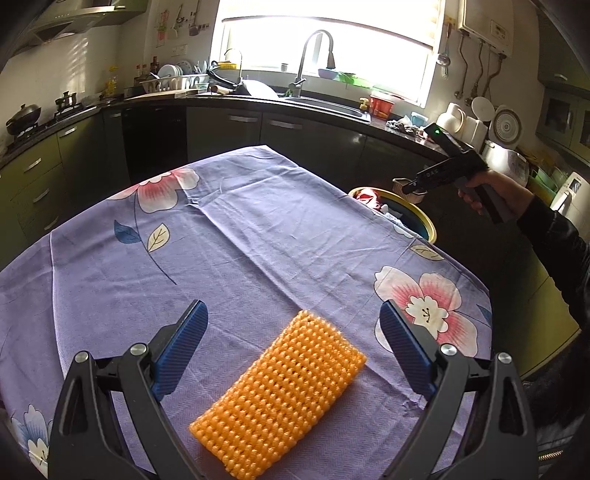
How far is the bin at <424, 218> from me, looking through this camera? Use a full sentence. -> Relative to the camera, the bin at <424, 218> sits at a depth of 20.0 in.
which is nearer, the purple flowered tablecloth at <240, 236> or the point at <277, 294>
Use a full sentence. -> Of the purple flowered tablecloth at <240, 236> and the point at <277, 294>, the camera is closer to the point at <277, 294>.
What distance is the point at <210, 346> from the camera at? Use a full sentence. -> From the lens, the point at <210, 346> is about 6.6 in away.
